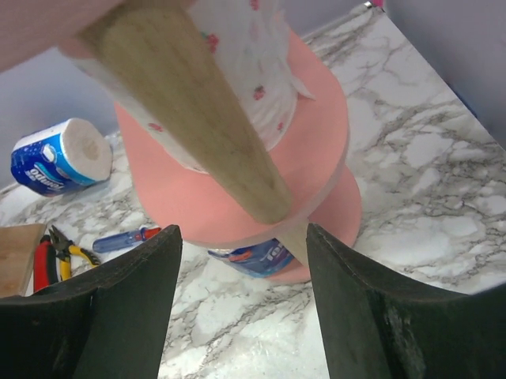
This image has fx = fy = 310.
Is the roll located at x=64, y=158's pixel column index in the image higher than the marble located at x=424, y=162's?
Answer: no
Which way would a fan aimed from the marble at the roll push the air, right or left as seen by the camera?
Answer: left
